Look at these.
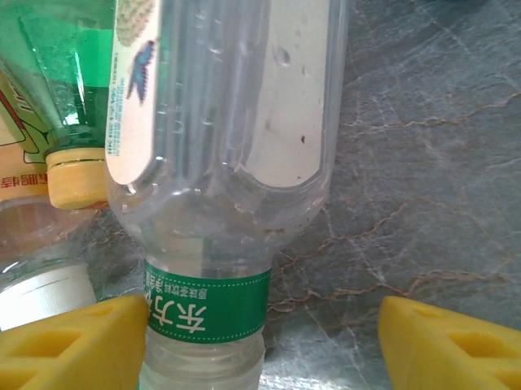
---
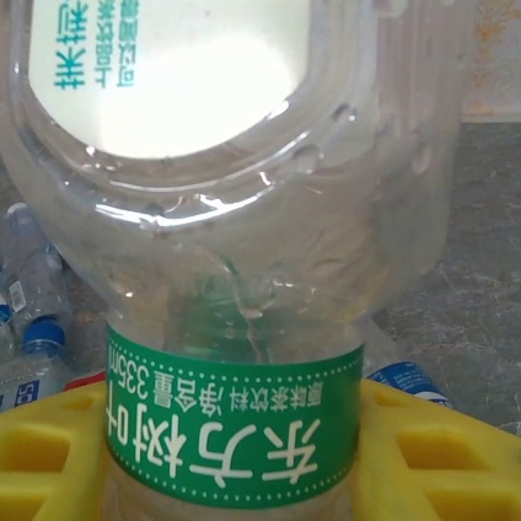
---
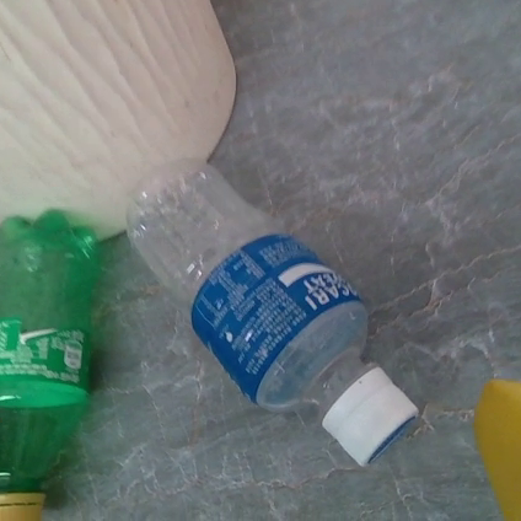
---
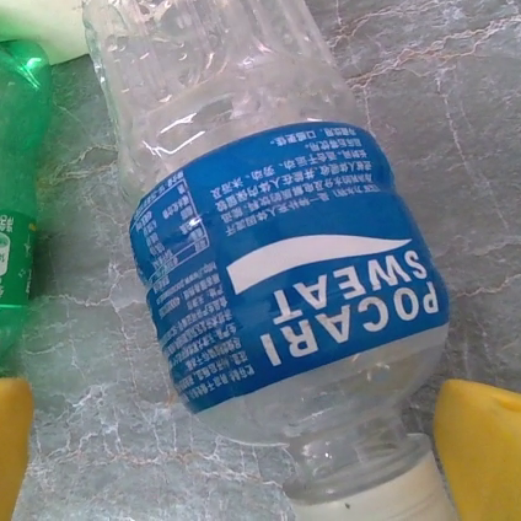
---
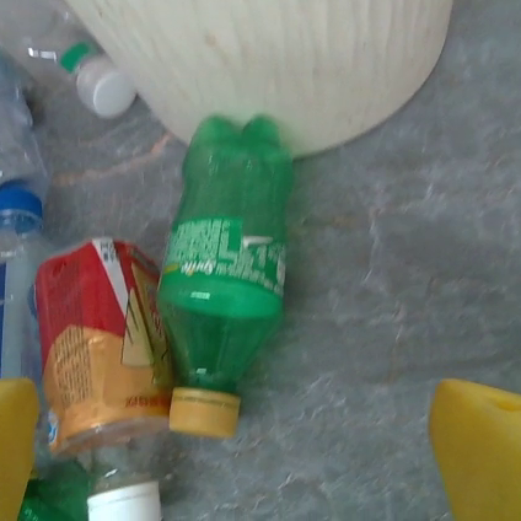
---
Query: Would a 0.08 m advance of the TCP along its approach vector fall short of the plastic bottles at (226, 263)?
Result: yes
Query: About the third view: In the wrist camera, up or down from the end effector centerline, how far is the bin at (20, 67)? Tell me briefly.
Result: Target offset 0.043 m up.
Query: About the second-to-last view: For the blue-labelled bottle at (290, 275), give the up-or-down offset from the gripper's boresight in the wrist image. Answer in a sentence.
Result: You need 0.029 m up.
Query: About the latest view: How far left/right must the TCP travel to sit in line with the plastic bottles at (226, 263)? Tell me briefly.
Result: Should be 0.003 m left.
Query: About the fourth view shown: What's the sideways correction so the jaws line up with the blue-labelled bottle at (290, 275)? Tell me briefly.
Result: Around 0.009 m right.
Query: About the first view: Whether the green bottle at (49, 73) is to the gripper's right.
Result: no
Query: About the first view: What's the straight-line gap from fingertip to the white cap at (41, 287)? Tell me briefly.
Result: Something like 0.083 m.
